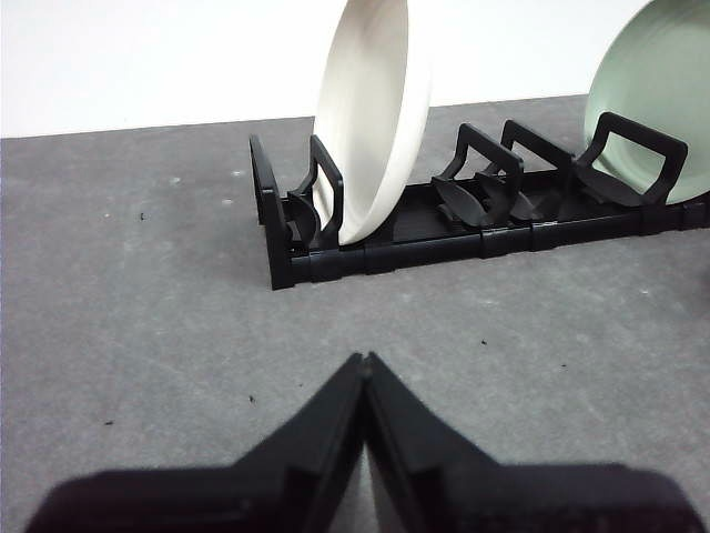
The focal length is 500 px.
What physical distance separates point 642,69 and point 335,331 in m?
0.399

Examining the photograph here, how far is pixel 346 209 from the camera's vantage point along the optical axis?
0.373 metres

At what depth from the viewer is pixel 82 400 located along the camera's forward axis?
0.275 m

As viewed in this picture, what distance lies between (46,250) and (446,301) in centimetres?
31.9

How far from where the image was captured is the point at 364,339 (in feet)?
1.050

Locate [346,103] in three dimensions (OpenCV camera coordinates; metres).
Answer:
(-0.014, -0.140, 0.432)

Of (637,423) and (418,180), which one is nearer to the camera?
(637,423)

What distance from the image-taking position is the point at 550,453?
250 millimetres

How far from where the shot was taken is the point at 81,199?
48.8 centimetres

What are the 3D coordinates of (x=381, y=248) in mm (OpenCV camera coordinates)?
(13, -14, 377)

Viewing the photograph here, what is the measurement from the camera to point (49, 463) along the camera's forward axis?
24.2 centimetres

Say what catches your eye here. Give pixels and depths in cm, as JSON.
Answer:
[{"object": "rack", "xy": [466, 222], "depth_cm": 42.1}]

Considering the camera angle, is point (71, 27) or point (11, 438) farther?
point (71, 27)

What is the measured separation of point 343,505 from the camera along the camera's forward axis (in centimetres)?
9.4

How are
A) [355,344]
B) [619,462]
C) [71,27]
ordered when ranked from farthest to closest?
[71,27] → [355,344] → [619,462]

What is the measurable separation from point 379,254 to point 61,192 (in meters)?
0.339

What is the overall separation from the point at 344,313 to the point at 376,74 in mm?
189

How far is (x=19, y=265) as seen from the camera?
1.266ft
